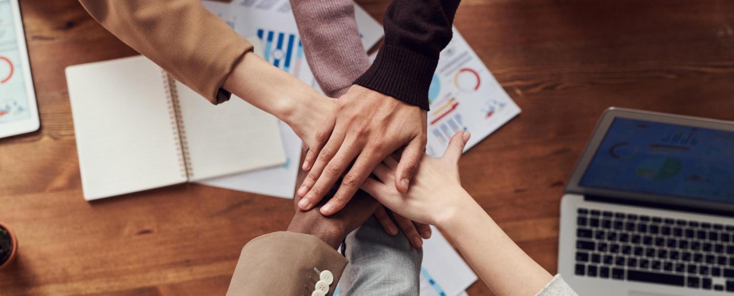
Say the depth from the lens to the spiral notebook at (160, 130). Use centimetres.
The depth is 100.8 cm.

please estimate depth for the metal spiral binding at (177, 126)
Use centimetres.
That's 101.0 cm.

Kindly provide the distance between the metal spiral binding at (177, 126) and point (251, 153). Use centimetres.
roughly 10.6 cm

